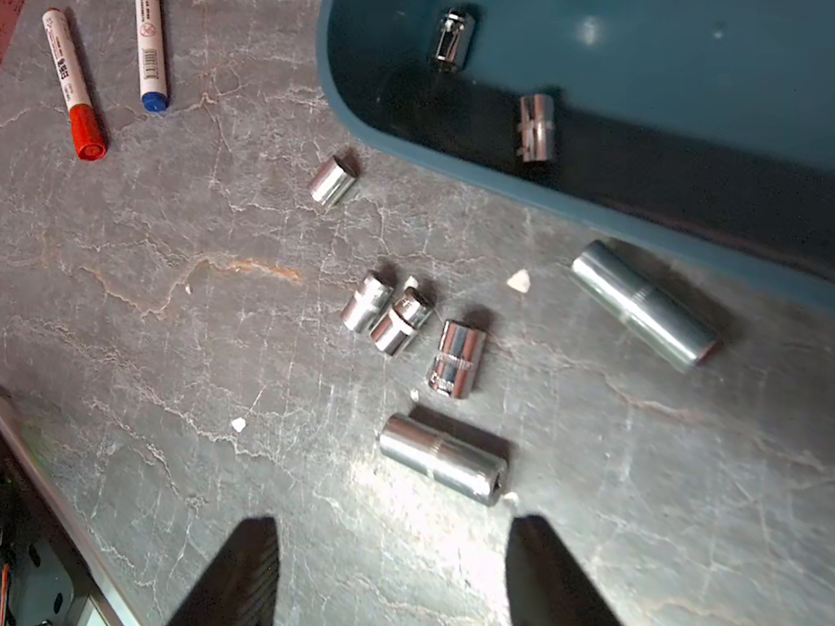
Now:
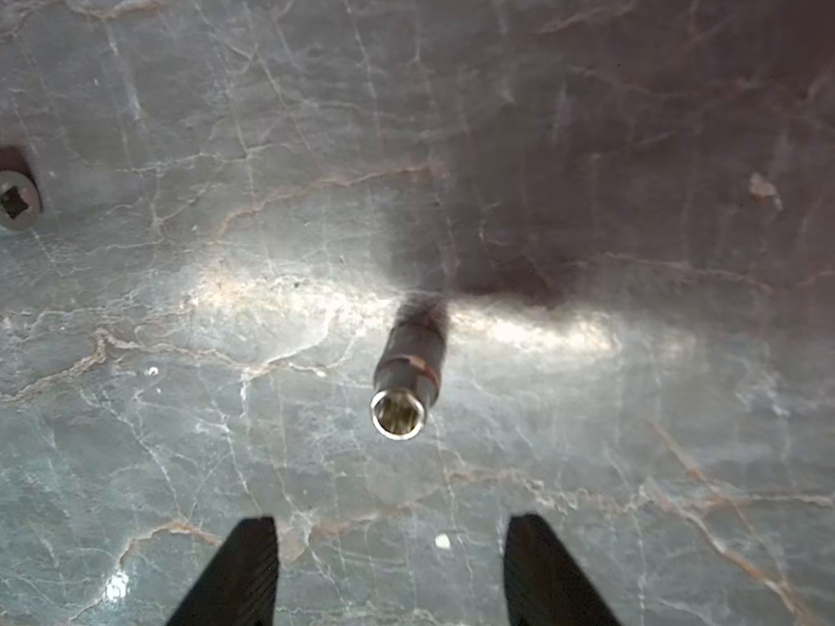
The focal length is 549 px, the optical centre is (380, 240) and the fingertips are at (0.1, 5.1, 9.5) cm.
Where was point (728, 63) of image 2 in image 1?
out of view
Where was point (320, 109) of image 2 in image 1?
[804, 576]
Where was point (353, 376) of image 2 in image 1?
out of view
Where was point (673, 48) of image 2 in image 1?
out of view
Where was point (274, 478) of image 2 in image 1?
out of view
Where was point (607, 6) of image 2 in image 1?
out of view
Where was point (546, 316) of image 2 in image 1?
out of view
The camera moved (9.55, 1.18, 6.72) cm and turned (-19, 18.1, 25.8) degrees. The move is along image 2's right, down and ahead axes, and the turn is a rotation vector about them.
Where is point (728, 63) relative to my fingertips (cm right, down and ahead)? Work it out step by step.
In image 1: out of view, so can't triangulate
Depth by eye ≈ 11.8 cm
Right of the camera ≈ 7.5 cm
Down from the camera ≈ -3.6 cm
Offset = (right, down, depth) − fingertips = (7.5, -3.6, 11.8) − (0.1, 5.1, 9.5) = (7.4, -8.7, 2.3) cm
Between the fingers? no
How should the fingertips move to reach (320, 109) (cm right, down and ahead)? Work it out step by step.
In image 1: (804, 576)
Lens distortion: small
With the camera's turn undone = (804, 576) rotated by (19, -18.1, -25.8) degrees = (599, 204)
Parallax in x = 599 − 320 = 279 px
Pixels from centre = 599 − 380 = 219 px
Depth = (focal length × move right − pixels from centre × move ahead) / parallax = (549 × 9.55 − 219 × 6.72) / 279 = (5242.95 − 1471.68) / 279 = 3771.27 / 279 = 13.5 cm
Right of the camera ≈ -1.5 cm
Down from the camera ≈ -3.0 cm
Offset = (right, down, depth) − fingertips = (-1.5, -3.0, 13.5) − (0.1, 5.1, 9.5) = (-1.6, -8.1, 4.0) cm
Between the fingers? no
